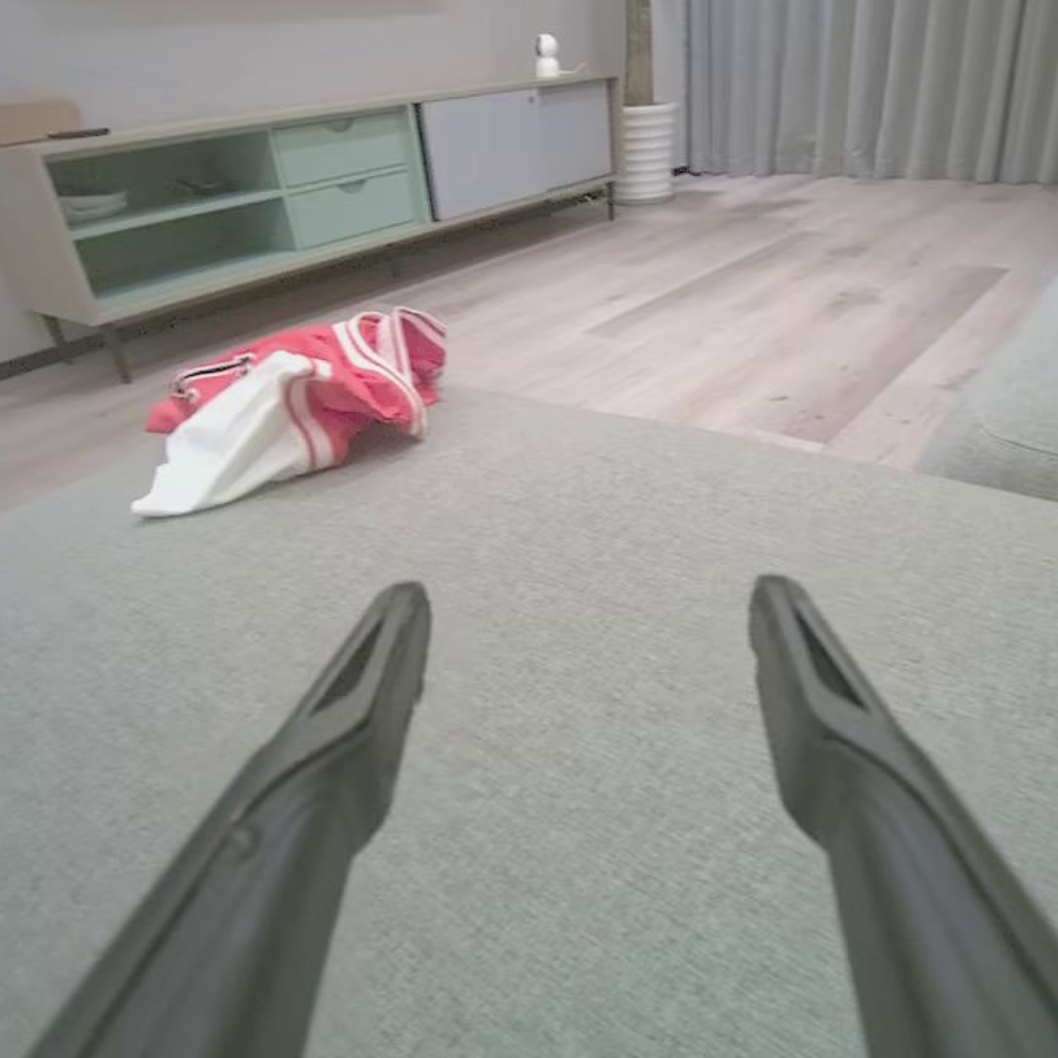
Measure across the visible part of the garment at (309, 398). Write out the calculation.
True size ~ 19.2 cm
Edges: (165, 448), (445, 353)
Size in pixels = sqrt((445 - 165)**2 + (448 - 353)**2) = 296 px
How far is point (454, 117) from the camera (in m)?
2.299
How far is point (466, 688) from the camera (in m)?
0.271
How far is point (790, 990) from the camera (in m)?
0.177
